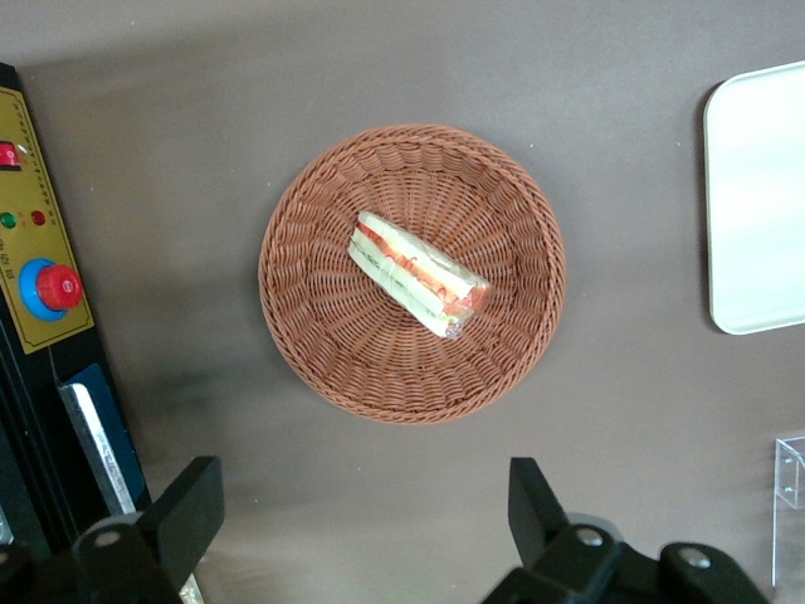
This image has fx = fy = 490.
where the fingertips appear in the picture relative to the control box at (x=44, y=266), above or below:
Below
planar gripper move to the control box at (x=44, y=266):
Left by 31.1 cm, then up by 4.4 cm
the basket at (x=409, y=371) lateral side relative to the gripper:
Right
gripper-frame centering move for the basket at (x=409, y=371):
Right by 1.8 cm, then down by 7.9 cm
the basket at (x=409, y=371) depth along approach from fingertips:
36.6 cm
